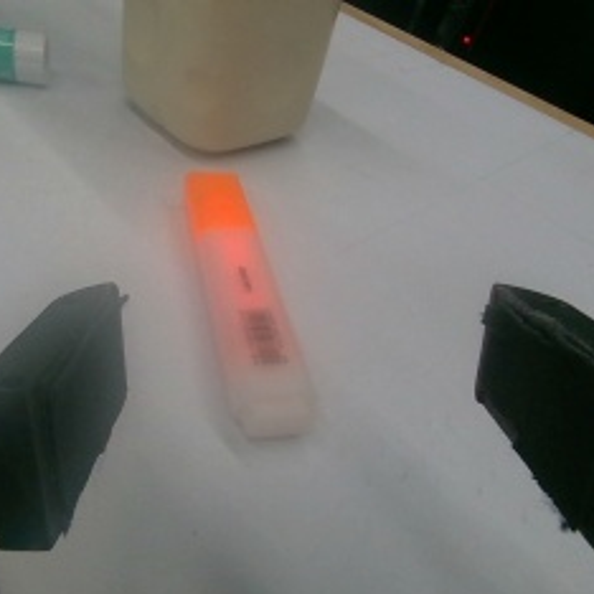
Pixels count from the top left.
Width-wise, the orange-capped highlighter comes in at 2 centimeters.
